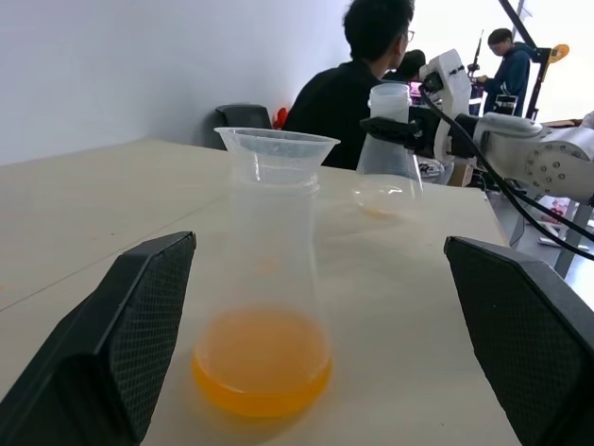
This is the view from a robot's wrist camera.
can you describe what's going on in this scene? a cloudy see-through container with some orange liquid at the bottom stands on a pale table between two black gripper fingers. behind it, a white and black robot arm is holding another see-through container. a few people in dark clothes are in the background, near a bright area on the right.
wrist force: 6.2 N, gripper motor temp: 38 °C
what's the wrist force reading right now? 6.2 N
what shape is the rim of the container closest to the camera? round
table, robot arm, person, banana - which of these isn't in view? banana
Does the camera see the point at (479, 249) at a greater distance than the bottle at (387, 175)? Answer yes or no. No.
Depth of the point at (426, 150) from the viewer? Approx. 0.420 metres.
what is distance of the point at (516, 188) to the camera Approx. 0.375 metres.
